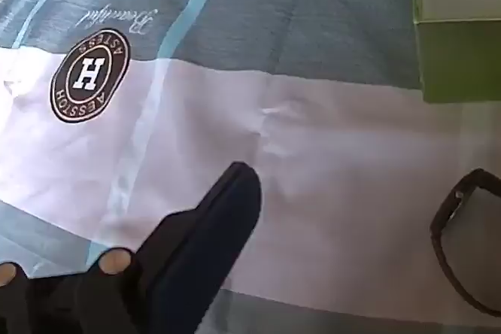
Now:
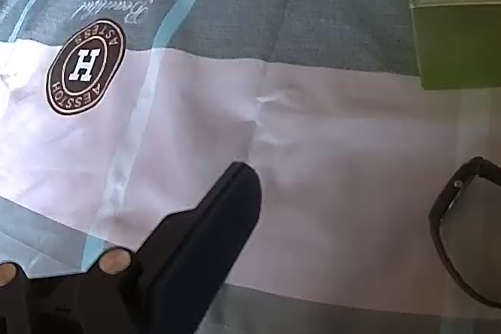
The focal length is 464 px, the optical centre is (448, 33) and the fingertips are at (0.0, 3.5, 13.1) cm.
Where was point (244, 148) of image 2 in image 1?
[250, 158]
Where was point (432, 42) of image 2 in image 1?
[435, 56]
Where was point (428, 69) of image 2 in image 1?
[430, 83]
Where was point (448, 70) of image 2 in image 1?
[451, 83]
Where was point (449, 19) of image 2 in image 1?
[452, 33]
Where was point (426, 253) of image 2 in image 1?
[428, 262]
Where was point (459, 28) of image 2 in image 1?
[461, 42]
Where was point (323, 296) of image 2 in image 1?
[327, 304]
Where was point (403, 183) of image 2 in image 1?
[406, 194]
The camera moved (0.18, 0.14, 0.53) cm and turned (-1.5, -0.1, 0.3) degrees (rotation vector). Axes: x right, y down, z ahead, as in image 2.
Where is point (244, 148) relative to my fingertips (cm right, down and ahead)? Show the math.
In image 1: (250, 158)
Lens distortion: too large to triangulate
Estimated depth ≈ 22.9 cm
Right of the camera ≈ -11.1 cm
Down from the camera ≈ 6.2 cm
From the fingertips = (right, down, depth) - fingertips = (-11.1, 6.2, 22.9) - (0.0, 3.5, 13.1) = (-11.1, 2.7, 9.8) cm
Between the fingers? no
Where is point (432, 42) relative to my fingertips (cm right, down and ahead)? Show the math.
In image 1: (435, 56)
Lens distortion: small
With the camera's turn undone = (435, 56) rotated by (1.5, 0.1, -0.3) degrees = (436, 44)
Shift in x = 436 - 432 = 4 px, too small to triangulate
Estimated depth ≈ 21.4 cm
Right of the camera = (x - centre x) * depth / focal length = (432 - 448) * 21.4 / 464 = -0.7 cm
Down from the camera = (y - centre y) * depth / focal length = (42 - 33) * 21.4 / 464 = 0.4 cm
From the fingertips = (right, down, depth) - fingertips = (-0.7, 0.4, 21.4) - (0.0, 3.5, 13.1) = (-0.7, -3.1, 8.3) cm
Between the fingers? no
